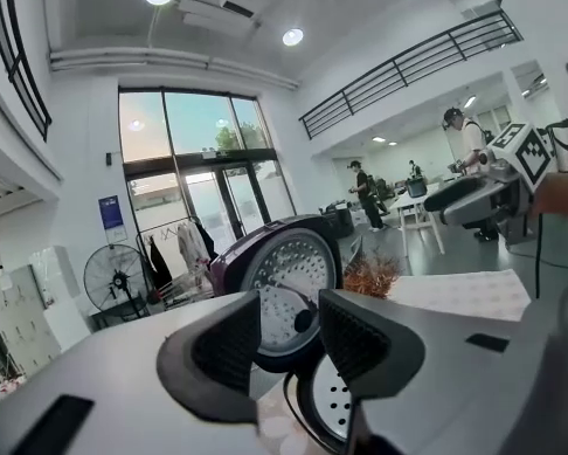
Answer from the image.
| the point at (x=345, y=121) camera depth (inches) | 161 |
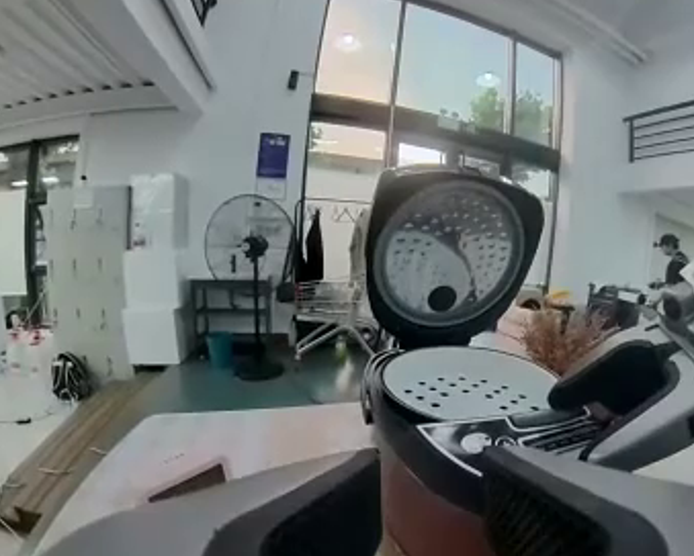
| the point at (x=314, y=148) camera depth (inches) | 132 |
